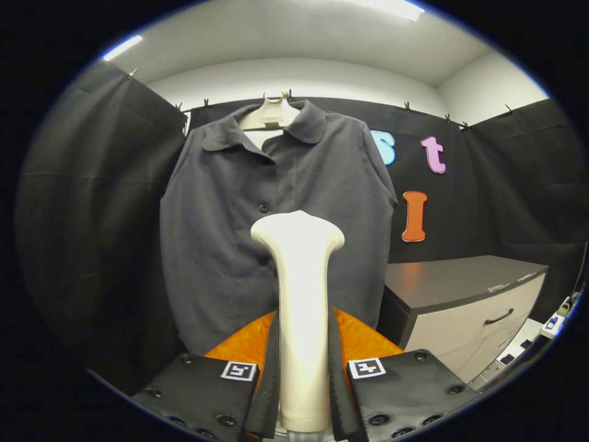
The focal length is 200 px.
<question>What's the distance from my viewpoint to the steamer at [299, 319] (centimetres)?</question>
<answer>10.7cm</answer>
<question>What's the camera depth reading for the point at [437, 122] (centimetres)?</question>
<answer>102.8cm</answer>
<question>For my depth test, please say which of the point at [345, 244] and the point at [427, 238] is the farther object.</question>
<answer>the point at [427, 238]</answer>
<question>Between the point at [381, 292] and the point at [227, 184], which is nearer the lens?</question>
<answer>the point at [381, 292]</answer>
